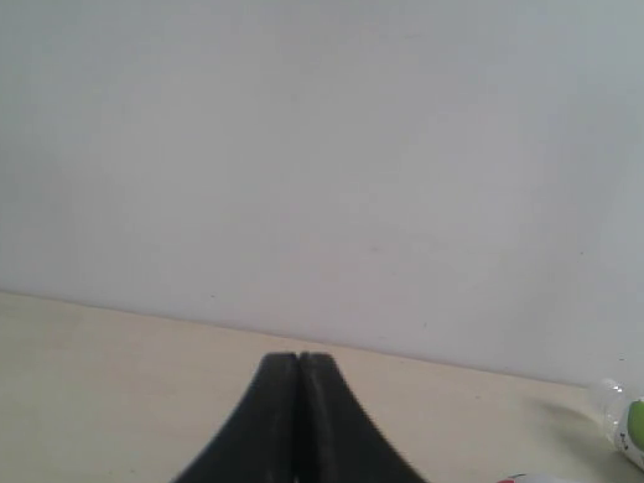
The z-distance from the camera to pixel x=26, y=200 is 65.4 cm.
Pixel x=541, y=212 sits 68.1 cm from the camera.
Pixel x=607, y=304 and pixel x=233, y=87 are 49.0 cm apart.
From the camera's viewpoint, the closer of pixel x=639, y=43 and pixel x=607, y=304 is pixel x=639, y=43.
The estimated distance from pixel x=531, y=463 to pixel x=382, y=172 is 31.7 cm.
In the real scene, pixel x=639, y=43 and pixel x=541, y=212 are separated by 18.9 cm, point to point.
